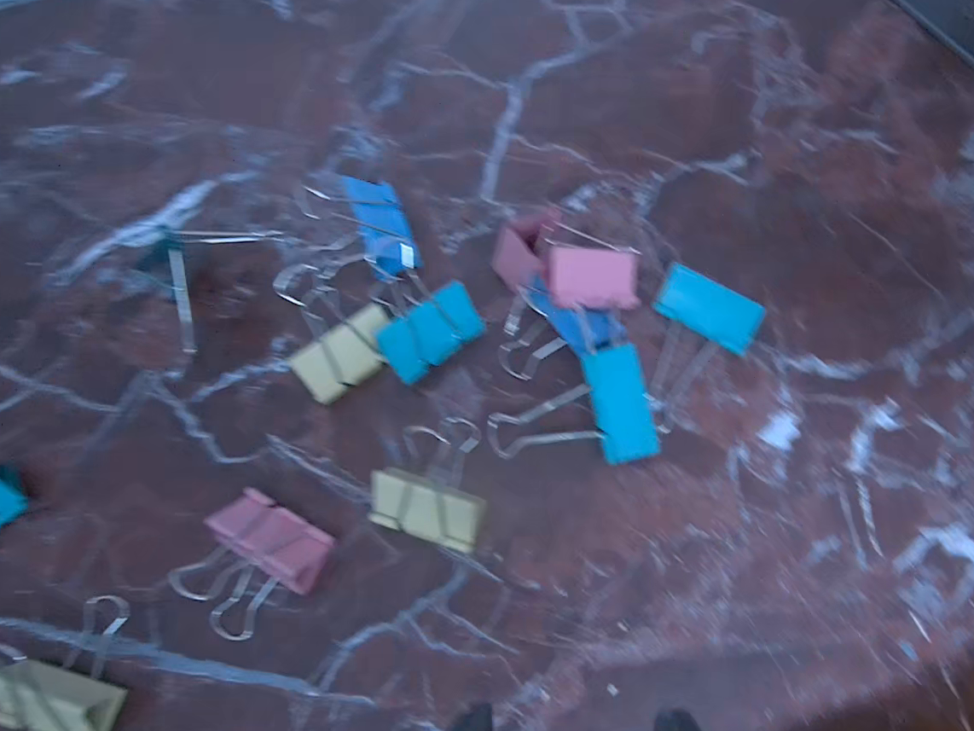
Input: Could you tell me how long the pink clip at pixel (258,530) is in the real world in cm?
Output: Roughly 5.4 cm at its longest.
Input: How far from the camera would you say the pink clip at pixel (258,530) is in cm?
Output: It's 26.9 cm away.
